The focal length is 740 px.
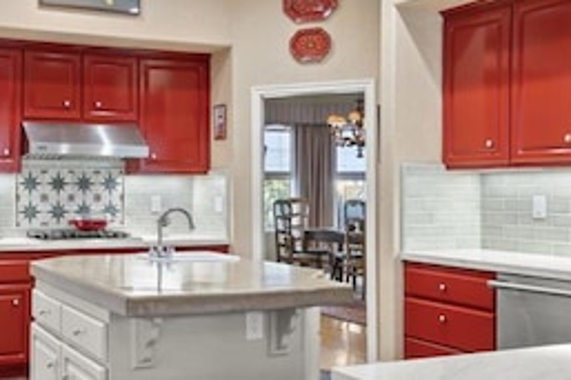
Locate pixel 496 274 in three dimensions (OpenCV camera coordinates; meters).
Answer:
(1.01, 0.42, 4.00)

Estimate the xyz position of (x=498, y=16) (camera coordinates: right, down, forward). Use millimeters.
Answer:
(1132, -957, 4407)

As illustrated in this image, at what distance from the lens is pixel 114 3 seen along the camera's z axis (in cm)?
497

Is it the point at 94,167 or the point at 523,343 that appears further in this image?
the point at 94,167

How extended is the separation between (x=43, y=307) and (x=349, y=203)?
7801 mm

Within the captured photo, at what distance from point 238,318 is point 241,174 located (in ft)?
9.60

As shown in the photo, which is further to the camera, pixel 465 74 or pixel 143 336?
pixel 465 74

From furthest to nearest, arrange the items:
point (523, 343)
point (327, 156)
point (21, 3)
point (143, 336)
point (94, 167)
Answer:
1. point (327, 156)
2. point (94, 167)
3. point (21, 3)
4. point (523, 343)
5. point (143, 336)

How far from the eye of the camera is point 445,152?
4718 millimetres

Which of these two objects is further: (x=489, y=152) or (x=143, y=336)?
(x=489, y=152)

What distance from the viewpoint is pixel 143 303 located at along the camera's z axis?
2.25 meters

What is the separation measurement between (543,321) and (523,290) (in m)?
0.16

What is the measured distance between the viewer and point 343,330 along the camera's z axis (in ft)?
21.2

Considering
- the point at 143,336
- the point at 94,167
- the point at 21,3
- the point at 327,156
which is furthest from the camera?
the point at 327,156

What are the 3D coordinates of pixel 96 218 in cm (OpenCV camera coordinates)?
(-145, 22, 553)

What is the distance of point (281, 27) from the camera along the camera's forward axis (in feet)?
17.8

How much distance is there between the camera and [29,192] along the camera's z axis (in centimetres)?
526

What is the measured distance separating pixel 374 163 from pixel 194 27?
1620mm

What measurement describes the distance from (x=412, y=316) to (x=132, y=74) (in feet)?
8.59

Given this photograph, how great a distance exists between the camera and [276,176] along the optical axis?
1145 cm

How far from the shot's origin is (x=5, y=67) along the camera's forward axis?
16.1 ft

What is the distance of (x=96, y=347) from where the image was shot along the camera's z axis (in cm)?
248

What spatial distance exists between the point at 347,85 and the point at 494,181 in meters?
1.13
